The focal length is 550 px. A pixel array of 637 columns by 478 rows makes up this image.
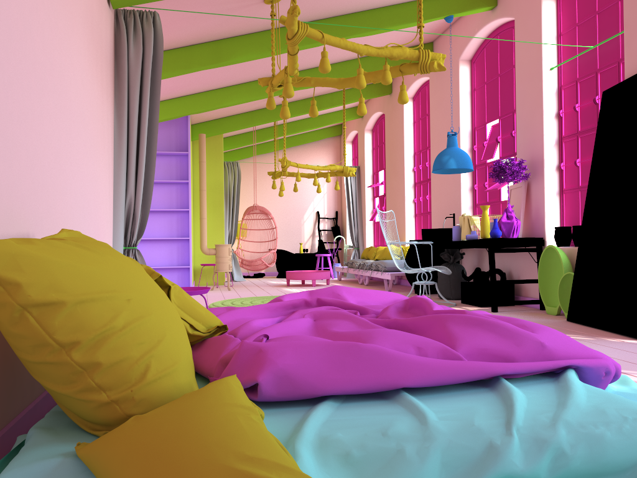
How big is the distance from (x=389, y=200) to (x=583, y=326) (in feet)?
22.0

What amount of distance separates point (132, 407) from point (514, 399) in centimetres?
115

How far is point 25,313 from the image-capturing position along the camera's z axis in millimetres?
1407

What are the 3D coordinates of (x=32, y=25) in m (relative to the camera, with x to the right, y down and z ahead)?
(-1.21, -0.93, 2.34)

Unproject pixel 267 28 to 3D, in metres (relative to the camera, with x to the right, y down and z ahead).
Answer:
(-0.60, -2.55, 6.49)

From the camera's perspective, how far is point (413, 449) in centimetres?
153

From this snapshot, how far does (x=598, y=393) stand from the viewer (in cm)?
190

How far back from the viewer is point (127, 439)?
4.29 ft

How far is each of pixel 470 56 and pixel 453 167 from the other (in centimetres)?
238

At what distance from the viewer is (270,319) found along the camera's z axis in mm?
2563

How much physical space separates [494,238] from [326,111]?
7.48 m

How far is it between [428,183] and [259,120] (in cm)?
342

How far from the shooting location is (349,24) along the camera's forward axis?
6.75 m

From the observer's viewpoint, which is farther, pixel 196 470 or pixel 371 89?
pixel 371 89

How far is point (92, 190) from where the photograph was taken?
359 cm

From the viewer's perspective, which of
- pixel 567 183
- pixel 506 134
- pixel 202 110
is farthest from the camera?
pixel 202 110

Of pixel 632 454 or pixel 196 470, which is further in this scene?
pixel 632 454

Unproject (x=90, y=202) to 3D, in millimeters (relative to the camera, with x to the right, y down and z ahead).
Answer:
(-1455, -273, 3521)

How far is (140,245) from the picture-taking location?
9.15m

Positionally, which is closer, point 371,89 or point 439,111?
point 439,111

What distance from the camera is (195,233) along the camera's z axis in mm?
11253

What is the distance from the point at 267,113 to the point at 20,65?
8.61 m

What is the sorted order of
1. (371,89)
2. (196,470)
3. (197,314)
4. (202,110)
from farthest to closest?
(371,89)
(202,110)
(197,314)
(196,470)
